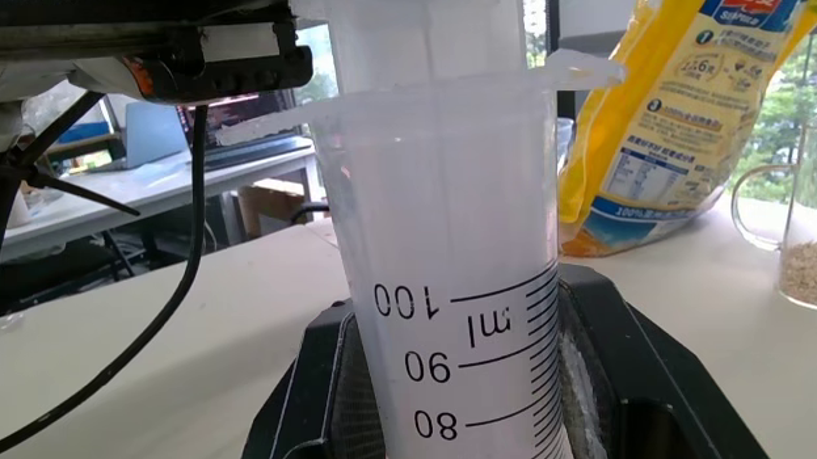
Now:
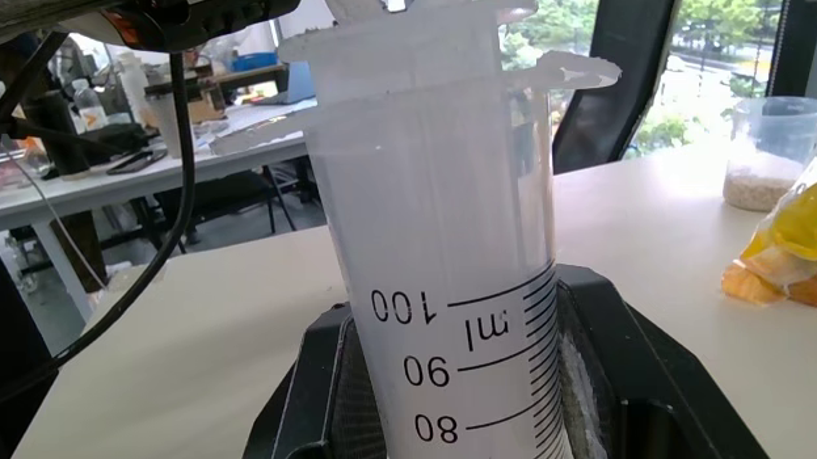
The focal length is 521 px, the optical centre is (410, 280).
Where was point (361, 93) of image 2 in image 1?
moved
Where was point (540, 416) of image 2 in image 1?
on the gripper
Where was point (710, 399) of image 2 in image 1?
on the gripper
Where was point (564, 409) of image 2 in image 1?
on the gripper
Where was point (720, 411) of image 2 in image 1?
on the gripper
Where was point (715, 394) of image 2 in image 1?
on the gripper
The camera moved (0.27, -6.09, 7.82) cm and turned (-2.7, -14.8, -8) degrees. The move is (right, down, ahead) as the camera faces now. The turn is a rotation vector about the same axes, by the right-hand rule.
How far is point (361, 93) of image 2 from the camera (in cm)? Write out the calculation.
In image 1: it moved, so can't triangulate
Depth ≈ 6.7 cm
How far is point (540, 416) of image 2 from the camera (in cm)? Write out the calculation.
In image 1: it moves with the camera, so can't triangulate
Depth ≈ 8.0 cm
